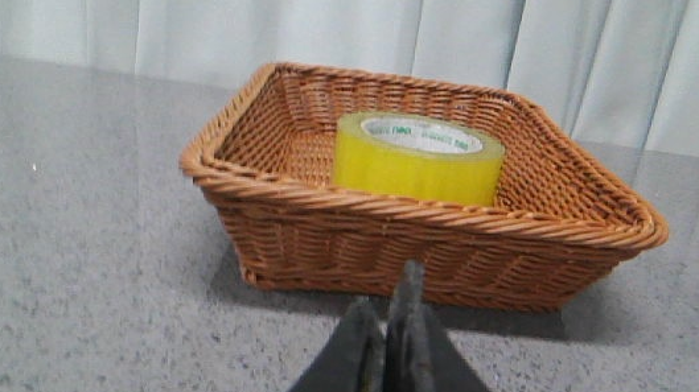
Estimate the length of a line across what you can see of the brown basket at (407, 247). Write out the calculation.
Actual size ≈ 24.1 cm
Edges: (182, 168), (653, 207)
Size in the image = sqrt((653 - 182)^2 + (207 - 168)^2) = 473 px
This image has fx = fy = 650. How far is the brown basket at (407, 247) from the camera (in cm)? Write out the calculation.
Distance from the camera = focal length * actual size / size in the image = 650 * 24.1 / 473 = 33.1 cm
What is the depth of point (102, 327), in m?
0.284
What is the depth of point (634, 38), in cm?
77.1
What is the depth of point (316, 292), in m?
0.339
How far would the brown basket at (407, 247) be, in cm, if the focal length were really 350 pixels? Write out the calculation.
Distance from the camera = focal length * actual size / size in the image = 350 * 24.1 / 473 = 17.8 cm
